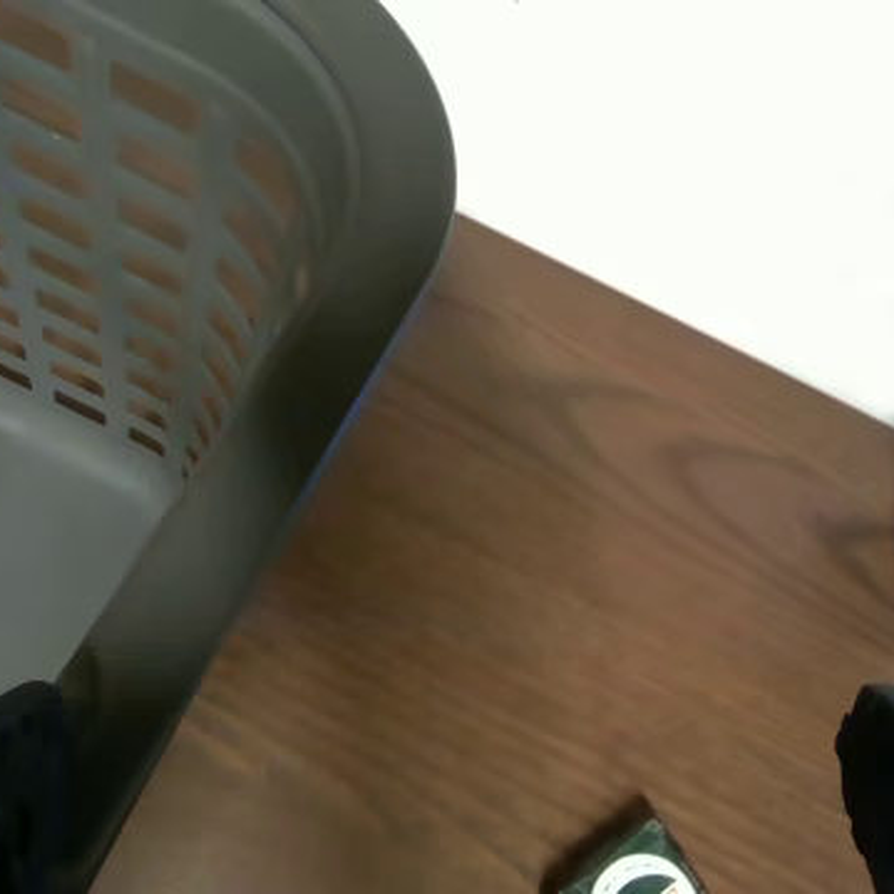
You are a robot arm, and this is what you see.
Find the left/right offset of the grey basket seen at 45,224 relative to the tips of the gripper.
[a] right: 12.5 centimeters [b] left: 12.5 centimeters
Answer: [b] left: 12.5 centimeters
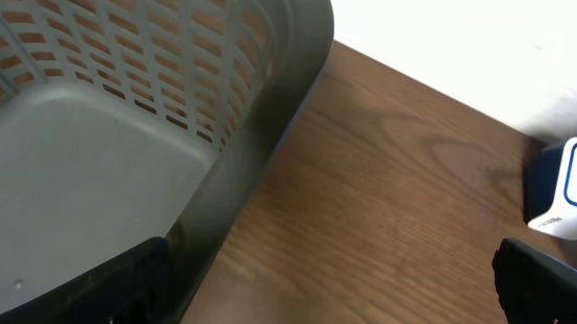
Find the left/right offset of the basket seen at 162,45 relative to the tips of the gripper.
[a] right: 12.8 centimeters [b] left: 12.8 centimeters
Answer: [b] left: 12.8 centimeters
